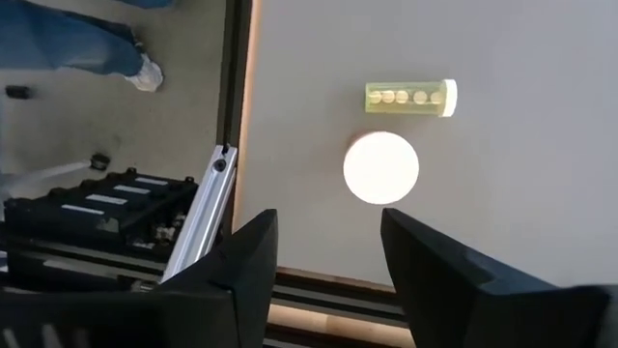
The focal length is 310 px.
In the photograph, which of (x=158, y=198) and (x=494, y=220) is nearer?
(x=494, y=220)

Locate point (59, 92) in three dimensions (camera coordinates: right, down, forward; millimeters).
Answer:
(-937, -314, 1178)

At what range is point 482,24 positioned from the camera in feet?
0.731

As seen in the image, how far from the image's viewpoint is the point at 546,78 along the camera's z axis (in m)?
0.224

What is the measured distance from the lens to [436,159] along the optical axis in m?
0.246

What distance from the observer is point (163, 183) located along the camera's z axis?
44.4 cm

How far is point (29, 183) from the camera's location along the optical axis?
1223 millimetres

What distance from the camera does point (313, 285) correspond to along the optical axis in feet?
0.888

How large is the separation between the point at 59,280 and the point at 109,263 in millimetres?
62

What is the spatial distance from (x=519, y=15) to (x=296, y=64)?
16.3 centimetres

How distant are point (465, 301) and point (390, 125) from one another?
0.196 metres

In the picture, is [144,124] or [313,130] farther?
[144,124]

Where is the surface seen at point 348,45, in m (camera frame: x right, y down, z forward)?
(0.033, -0.098, 0.238)

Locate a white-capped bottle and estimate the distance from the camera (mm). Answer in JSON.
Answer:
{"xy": [380, 166], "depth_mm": 189}

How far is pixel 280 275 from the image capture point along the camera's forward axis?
0.279 metres

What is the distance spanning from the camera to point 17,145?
1251mm

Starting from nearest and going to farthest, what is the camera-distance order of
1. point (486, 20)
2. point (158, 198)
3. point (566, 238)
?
point (486, 20)
point (566, 238)
point (158, 198)

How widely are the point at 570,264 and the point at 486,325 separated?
0.267 meters
